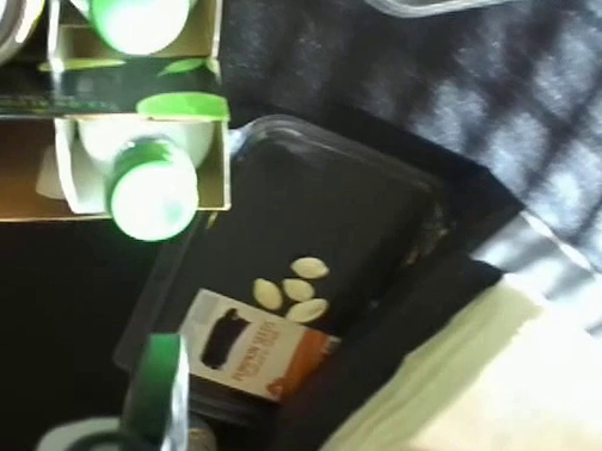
Tell me which of the point at (x=264, y=16) and the carton at pixel (x=19, y=99) sits nearer to the lens.
Answer: carton at pixel (x=19, y=99)
Distance of the point at (x=596, y=277) from the lens, in mm? Roughly is fine. Just the number.
Answer: 459
How far would I have to move to get from the carton at pixel (x=19, y=99) to the point at (x=264, y=16) in a straight line, in mm? Roughly is fine. Just the number.
Answer: 184
what's the gap in depth from the point at (x=110, y=106) to the point at (x=311, y=283)
[mm] Roughly is fine. Just the number.
Answer: 224
please estimate depth for the point at (x=411, y=359)
[mm] Roughly is fine. Just the number.
Answer: 467
How far is the point at (x=529, y=434) from where the picture was taken, in mm? Roughly is fine. Just the number.
Answer: 442
